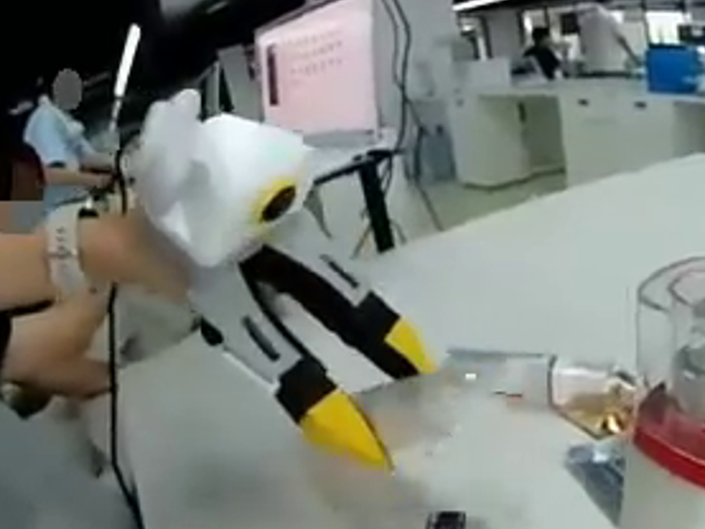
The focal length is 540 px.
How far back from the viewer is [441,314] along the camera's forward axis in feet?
1.672

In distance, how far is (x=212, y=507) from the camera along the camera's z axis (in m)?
0.327

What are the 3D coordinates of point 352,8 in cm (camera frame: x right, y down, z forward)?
(-1.0, -37.8, 72.8)

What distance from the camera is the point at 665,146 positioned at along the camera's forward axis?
225.7cm

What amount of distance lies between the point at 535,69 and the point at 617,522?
445.1cm

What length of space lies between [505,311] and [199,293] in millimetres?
312

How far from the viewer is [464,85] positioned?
363.6 centimetres

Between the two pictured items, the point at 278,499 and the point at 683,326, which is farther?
the point at 278,499

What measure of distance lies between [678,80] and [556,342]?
8.156 ft

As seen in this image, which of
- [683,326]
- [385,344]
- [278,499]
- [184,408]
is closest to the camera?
[683,326]

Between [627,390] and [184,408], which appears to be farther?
[184,408]

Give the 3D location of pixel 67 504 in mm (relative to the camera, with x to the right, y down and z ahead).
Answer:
(-193, 143, 293)

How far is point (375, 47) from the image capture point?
716mm

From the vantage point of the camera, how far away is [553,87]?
10.213ft

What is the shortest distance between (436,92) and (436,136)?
349 millimetres

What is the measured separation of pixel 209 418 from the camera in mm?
436

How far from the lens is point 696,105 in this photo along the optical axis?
7.075 feet

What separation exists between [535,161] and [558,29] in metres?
1.872

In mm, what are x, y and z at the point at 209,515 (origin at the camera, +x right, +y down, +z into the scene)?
(-99, 160, 320)

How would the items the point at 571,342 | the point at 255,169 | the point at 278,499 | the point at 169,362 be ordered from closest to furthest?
the point at 255,169 < the point at 278,499 < the point at 571,342 < the point at 169,362

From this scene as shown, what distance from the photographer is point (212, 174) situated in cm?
22.7

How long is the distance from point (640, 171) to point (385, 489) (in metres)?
0.864
